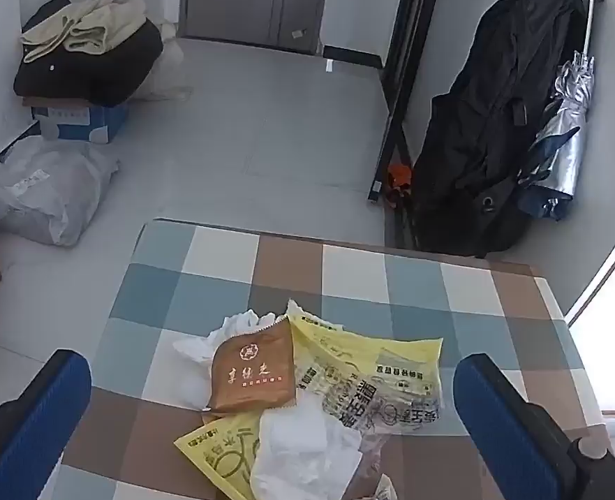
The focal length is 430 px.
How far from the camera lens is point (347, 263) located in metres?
0.42

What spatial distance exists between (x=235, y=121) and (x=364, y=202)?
0.62m

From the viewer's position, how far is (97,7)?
1071 mm

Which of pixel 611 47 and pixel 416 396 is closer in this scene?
pixel 416 396

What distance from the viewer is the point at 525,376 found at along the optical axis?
350 millimetres

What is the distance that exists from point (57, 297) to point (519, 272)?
0.86 metres

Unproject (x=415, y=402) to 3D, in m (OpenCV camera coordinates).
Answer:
(0.085, 0.117, 0.310)

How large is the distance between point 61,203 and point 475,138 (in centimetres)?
85.2

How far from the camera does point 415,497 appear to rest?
259 millimetres

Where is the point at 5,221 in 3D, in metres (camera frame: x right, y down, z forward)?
(-0.725, -0.065, 0.855)

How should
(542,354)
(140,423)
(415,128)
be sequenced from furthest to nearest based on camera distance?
(415,128), (542,354), (140,423)

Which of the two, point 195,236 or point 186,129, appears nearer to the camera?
point 195,236

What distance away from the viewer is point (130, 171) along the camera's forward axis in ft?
3.93

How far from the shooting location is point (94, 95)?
106.4 centimetres

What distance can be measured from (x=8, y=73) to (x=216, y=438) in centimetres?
127.8

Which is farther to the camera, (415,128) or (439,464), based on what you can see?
(415,128)

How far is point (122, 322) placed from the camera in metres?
0.32

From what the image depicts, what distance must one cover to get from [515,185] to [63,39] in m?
1.17

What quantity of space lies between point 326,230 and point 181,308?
32.98 inches

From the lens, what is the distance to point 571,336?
0.39m

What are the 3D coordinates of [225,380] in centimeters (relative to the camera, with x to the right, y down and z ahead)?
(-5.3, 8.6, 27.1)

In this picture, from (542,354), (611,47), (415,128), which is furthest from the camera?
(415,128)

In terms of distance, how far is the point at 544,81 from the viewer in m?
0.48
